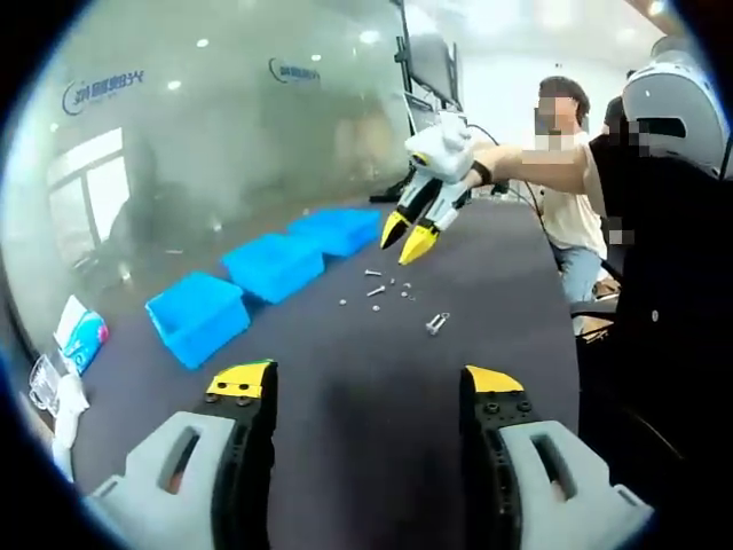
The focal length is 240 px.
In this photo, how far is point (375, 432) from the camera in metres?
0.146

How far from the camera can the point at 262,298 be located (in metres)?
0.332

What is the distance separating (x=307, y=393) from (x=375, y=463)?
86mm

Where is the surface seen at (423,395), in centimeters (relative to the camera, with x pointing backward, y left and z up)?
(-17.0, -3.9, -10.2)

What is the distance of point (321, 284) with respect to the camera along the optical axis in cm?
35.3

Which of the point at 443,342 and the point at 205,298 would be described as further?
the point at 205,298

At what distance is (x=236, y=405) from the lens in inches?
2.48

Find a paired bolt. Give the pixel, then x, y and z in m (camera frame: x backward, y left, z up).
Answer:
[435, 324], at (-0.244, -0.065, -0.061)

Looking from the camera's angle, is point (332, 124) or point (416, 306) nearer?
point (416, 306)

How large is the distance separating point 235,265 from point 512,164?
452 mm

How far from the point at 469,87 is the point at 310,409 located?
7.802ft

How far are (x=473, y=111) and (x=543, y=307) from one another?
2.126 meters

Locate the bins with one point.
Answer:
(272, 264)

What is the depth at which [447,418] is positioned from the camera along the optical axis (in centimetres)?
14.7

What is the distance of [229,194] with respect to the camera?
53.3 centimetres

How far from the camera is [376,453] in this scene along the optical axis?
0.426 feet

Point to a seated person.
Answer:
(567, 195)

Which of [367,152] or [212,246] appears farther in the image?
[367,152]

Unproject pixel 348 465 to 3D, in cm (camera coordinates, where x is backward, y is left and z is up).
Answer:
(-12.2, 1.7, -13.4)

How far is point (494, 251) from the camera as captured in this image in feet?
1.243
